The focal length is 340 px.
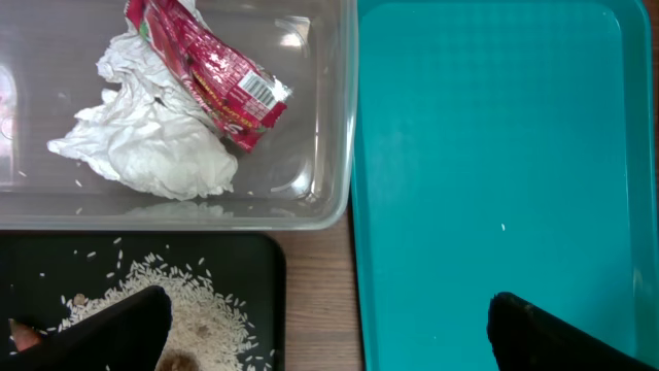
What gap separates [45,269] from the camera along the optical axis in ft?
0.882

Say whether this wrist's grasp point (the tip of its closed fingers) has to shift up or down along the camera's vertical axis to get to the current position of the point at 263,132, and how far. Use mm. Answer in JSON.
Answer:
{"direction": "up", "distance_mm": 76}

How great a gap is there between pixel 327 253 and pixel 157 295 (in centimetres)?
21.9

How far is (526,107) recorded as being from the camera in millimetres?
324

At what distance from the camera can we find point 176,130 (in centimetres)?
25.0

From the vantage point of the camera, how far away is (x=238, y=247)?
290mm

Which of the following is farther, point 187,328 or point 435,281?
point 435,281

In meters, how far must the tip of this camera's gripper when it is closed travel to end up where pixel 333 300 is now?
0.219

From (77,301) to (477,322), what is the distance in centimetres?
35.3

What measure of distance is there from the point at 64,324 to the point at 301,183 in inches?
8.85

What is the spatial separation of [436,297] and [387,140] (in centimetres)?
15.3

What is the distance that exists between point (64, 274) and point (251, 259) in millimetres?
151

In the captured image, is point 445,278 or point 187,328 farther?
point 445,278

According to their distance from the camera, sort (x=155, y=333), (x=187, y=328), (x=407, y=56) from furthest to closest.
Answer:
(x=407, y=56), (x=187, y=328), (x=155, y=333)

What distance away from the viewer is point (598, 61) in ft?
1.096

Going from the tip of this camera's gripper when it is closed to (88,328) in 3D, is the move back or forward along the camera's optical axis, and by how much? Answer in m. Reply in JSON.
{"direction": "back", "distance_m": 0.028}

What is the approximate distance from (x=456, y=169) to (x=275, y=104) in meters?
0.177

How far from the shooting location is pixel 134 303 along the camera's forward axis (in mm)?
79

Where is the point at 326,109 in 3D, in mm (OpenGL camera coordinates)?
(-4, 68, -294)

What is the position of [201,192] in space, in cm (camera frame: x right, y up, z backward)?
(-10.1, -0.4, -26.1)

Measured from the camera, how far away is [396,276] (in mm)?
308

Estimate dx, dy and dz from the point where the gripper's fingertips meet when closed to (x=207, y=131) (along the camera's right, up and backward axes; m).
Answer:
(-0.093, 0.076, -0.158)

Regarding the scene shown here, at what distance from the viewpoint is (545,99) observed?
0.326m

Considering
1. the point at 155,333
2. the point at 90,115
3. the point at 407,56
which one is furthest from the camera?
the point at 407,56

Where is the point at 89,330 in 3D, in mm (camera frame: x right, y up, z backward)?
(-48, -29, -66)

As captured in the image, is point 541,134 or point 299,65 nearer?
point 299,65

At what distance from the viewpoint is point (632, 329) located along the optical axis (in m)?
0.342
